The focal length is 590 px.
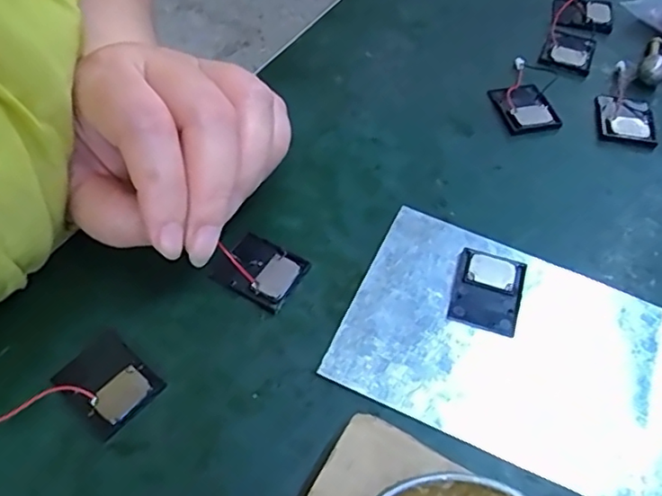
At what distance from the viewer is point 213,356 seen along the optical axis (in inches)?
8.08

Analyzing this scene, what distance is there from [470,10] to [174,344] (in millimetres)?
242

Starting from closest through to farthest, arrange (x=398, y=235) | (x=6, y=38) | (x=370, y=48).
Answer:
(x=6, y=38) → (x=398, y=235) → (x=370, y=48)

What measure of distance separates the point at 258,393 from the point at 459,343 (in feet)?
0.236

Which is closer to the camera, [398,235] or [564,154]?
[398,235]

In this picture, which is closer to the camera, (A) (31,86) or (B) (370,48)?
(A) (31,86)

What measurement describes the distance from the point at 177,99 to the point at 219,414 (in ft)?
0.336

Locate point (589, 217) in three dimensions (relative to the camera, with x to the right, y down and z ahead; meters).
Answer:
(0.106, -0.013, 0.240)

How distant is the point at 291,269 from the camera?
0.727 feet

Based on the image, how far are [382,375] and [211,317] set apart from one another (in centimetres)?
6.5

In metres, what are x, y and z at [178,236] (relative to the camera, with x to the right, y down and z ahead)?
(-0.048, -0.004, 0.185)

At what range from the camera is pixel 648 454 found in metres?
0.187

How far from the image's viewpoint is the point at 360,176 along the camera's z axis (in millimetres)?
253

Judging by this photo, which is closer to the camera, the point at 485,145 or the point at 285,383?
the point at 285,383

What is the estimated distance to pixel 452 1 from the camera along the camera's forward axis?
33.2 centimetres

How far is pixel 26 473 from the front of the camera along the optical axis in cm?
18.3

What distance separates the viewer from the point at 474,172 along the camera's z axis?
0.257 metres

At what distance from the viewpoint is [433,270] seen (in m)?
0.223

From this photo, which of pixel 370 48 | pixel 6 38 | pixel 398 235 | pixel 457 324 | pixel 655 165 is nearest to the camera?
pixel 6 38

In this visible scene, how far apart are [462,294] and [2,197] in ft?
0.509

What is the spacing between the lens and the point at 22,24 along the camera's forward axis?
0.552ft

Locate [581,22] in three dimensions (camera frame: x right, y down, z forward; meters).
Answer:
(0.136, -0.122, 0.317)

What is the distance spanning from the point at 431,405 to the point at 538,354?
44 mm
